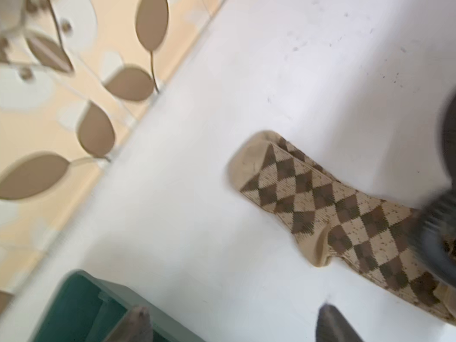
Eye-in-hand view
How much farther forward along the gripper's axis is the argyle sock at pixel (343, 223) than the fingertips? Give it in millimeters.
About 199 millimeters, forward only.
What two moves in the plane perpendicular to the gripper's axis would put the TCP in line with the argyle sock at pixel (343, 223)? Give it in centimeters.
It's 12.7 centimeters to the right and 12.2 centimeters down in the gripper's frame.
